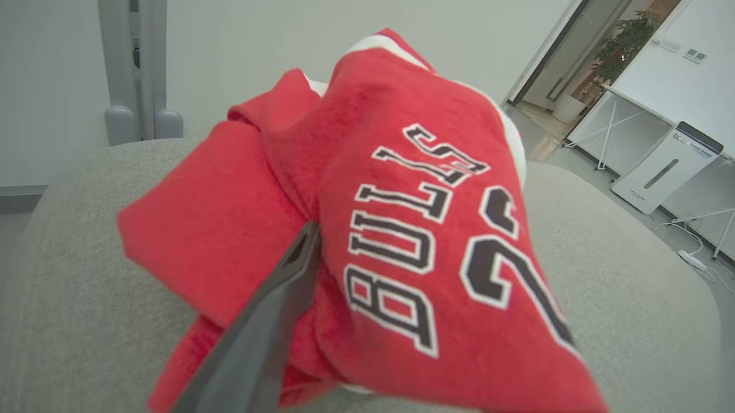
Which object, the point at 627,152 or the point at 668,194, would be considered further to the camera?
the point at 627,152

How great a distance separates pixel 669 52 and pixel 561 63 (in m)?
1.170

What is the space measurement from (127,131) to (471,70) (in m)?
0.752

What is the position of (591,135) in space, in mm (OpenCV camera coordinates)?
(2220, -694, 2716)

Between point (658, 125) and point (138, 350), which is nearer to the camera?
point (138, 350)

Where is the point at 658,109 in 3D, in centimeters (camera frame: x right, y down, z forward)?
(244.3, -80.6, 223.0)

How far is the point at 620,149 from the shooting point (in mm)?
2523

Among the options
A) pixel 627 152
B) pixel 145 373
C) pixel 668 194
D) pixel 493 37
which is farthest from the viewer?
pixel 627 152

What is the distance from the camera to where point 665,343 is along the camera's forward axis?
0.859 ft

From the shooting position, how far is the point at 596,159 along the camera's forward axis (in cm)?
272.4

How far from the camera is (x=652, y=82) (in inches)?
89.56

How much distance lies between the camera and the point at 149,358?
12.5cm

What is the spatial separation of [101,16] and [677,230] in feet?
11.321

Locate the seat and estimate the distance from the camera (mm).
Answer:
[631, 276], 344 mm

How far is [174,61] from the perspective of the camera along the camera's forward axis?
416mm

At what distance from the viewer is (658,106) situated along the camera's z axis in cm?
223.7

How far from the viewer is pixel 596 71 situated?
3.444 metres

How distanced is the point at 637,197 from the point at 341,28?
108.20 inches

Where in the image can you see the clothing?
(402,229)
